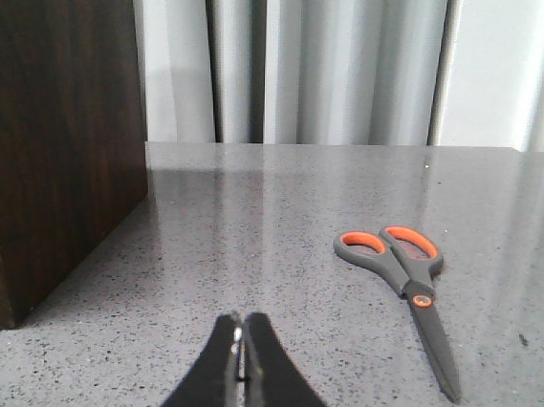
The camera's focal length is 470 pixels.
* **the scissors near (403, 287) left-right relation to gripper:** Right.
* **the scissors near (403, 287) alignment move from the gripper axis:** 108 mm right, 81 mm down.
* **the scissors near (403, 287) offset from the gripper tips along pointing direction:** 177 mm.
